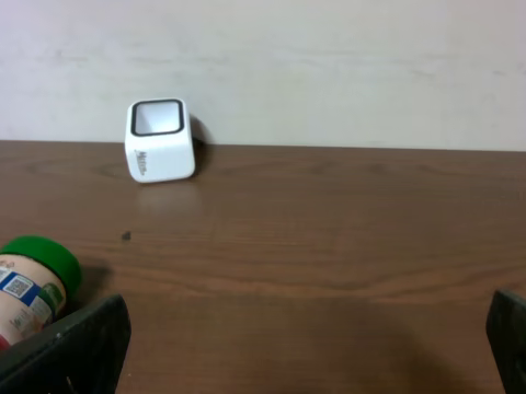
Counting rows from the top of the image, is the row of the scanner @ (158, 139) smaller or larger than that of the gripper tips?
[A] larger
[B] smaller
B

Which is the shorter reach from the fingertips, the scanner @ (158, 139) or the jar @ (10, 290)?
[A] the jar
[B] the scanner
A

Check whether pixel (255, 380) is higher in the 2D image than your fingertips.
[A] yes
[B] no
B

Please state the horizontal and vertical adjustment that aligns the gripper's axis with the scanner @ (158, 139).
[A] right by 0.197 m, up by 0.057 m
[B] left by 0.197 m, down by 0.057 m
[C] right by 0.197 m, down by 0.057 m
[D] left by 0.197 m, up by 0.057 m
B

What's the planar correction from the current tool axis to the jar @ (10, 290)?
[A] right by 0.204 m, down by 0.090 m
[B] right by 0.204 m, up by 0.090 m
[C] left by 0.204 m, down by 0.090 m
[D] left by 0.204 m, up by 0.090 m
C

